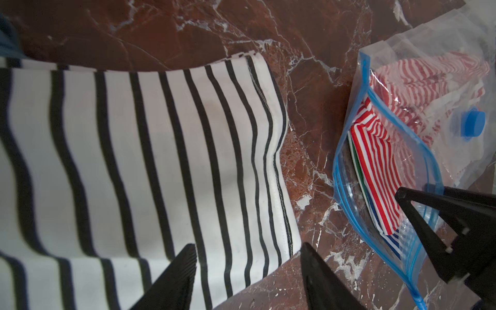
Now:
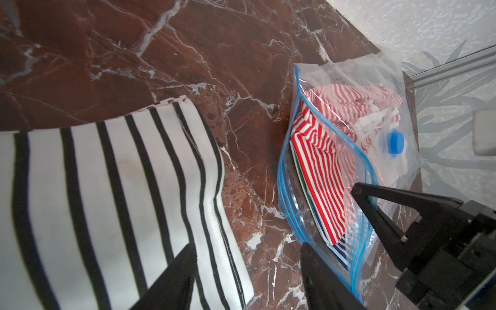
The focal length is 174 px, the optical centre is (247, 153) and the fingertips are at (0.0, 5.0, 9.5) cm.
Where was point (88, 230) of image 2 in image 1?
[187, 156]
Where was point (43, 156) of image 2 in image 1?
[151, 93]
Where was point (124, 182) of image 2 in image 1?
[211, 122]
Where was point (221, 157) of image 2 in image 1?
[286, 114]
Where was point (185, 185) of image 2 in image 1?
[256, 134]
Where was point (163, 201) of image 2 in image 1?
[240, 145]
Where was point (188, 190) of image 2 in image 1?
[258, 139]
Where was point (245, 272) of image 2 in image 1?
[296, 226]
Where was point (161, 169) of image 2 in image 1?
[238, 116]
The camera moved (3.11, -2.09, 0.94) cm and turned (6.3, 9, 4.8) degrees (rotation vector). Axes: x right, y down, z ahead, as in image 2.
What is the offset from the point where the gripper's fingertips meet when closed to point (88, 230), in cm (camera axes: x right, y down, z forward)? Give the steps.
In image 1: (187, 156)
Lens distortion: small
With the camera's turn undone = (187, 156) rotated by (-6.3, -9, -4.8) degrees = (155, 183)
Disparity in x = 155 - 88 = 67 px
Pixels from centre = 155 - 247 = -92 px
Depth = (focal length * move right - pixels from centre * move ahead) / disparity = (174 * 3.11 - (-92) * 0.94) / 67 = (541.14 - (-86.48)) / 67 = 627.62 / 67 = 9.4 cm
Right of the camera: about -8.6 cm
Down from the camera: about 3.9 cm
From the fingertips = (right, down, depth) - fingertips = (-8.6, 3.9, 9.4) - (0.0, 5.0, 9.5) = (-8.6, -1.1, -0.1) cm
Between the fingers? no
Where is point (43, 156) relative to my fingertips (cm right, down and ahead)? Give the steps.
In image 1: (151, 93)
Lens distortion: small
With the camera's turn undone = (151, 93) rotated by (-6.3, -9, -4.8) degrees = (111, 118)
Disparity in x = 111 - 43 = 68 px
Pixels from centre = 111 - 247 = -136 px
Depth = (focal length * move right - pixels from centre * move ahead) / disparity = (174 * 3.11 - (-136) * 0.94) / 68 = (541.14 - (-127.84)) / 68 = 668.98 / 68 = 9.8 cm
Right of the camera = (x - centre x) * depth / focal length = (43 - 247) * 9.8 / 174 = -11.5 cm
Down from the camera = (y - centre y) * depth / focal length = (156 - 153) * 9.8 / 174 = 0.2 cm
From the fingertips = (right, down, depth) - fingertips = (-11.5, 0.2, 9.8) - (0.0, 5.0, 9.5) = (-11.5, -4.8, 0.3) cm
Between the fingers? no
